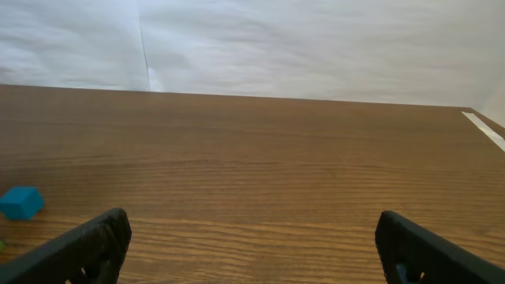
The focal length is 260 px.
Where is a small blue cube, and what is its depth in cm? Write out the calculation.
Location: (21, 201)
Edge pixels: (22, 186), (22, 219)
Size in pixels = 219 - 186 = 33 px
Physical size ≈ 3.8 cm
Depth = focal length · physical size / size in pixels = 260 · 3.8 / 33 = 29.9 cm
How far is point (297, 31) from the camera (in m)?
0.56
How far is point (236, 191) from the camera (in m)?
0.36
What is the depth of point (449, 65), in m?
0.60
